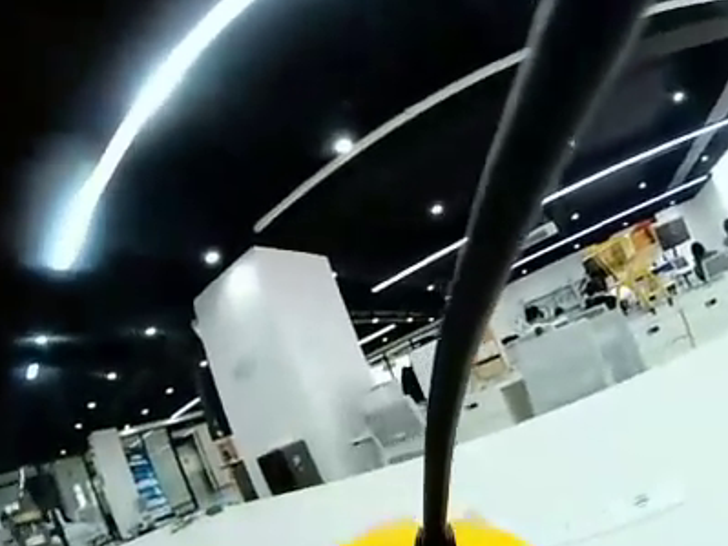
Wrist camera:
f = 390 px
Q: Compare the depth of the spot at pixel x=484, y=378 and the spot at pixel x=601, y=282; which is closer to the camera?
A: spot at pixel x=484, y=378
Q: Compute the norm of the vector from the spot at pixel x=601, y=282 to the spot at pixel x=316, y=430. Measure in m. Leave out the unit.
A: 3.69
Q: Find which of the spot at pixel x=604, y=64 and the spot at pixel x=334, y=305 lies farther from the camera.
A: spot at pixel x=334, y=305
